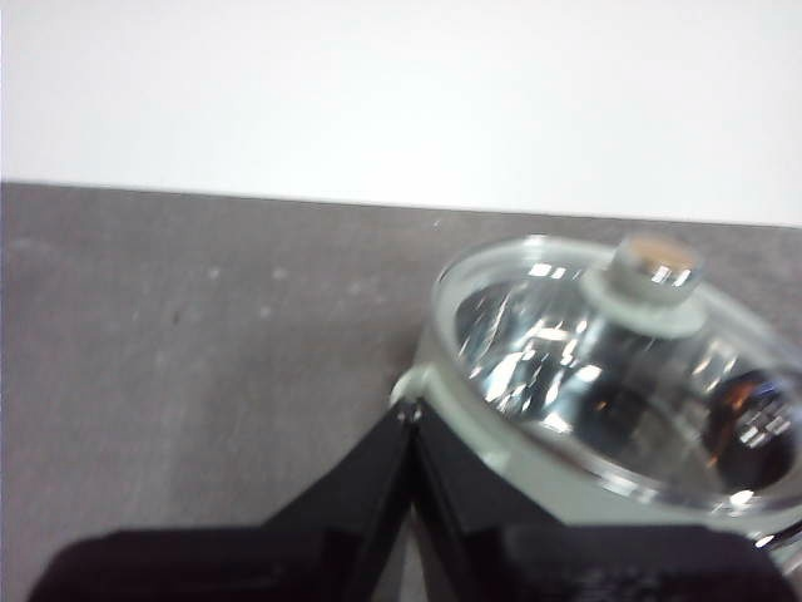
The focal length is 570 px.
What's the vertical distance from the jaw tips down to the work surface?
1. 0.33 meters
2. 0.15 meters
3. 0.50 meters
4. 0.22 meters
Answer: 4
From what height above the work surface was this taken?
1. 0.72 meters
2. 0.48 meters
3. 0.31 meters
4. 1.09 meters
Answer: 3
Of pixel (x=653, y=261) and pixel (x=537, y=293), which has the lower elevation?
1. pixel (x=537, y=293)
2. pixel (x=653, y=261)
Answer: 1
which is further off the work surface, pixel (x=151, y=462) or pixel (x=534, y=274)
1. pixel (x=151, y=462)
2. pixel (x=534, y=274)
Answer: 2
